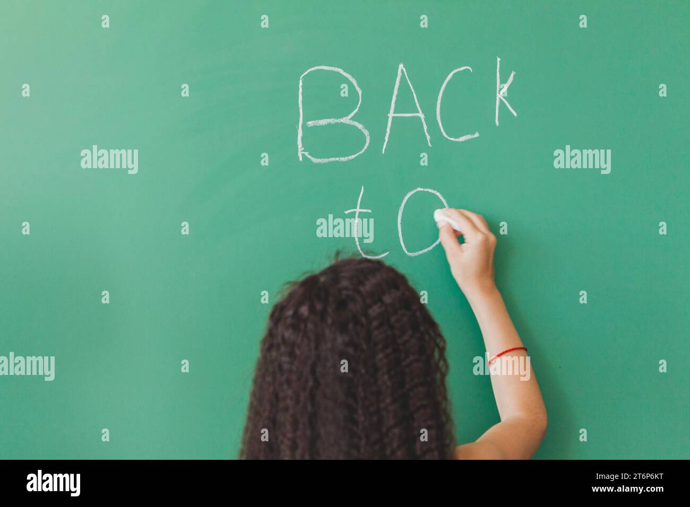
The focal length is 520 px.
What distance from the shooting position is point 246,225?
0.84m

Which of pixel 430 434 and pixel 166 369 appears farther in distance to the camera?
pixel 166 369

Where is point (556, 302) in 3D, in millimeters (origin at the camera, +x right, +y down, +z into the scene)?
(351, 81, 857)

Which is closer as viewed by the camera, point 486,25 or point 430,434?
point 430,434

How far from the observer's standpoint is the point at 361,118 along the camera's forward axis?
0.84 metres

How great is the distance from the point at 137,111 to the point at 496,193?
597 mm

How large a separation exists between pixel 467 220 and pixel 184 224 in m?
0.46

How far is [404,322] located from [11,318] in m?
0.63

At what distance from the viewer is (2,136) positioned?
0.82m

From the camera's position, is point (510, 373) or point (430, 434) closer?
point (430, 434)

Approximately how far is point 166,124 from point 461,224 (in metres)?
0.50

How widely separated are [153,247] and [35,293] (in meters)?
0.20

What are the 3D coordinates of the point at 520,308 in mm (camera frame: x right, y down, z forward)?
(289, 91, 852)

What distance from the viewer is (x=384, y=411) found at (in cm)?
61

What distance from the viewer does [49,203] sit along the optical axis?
2.71 feet

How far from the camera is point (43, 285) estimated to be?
0.83 meters

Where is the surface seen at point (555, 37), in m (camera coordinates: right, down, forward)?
(0.35, -0.36, 0.85)

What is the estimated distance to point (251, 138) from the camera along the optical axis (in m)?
0.84

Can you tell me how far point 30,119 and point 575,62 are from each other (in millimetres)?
890

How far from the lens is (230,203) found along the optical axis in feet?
2.74

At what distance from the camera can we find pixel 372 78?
84 centimetres
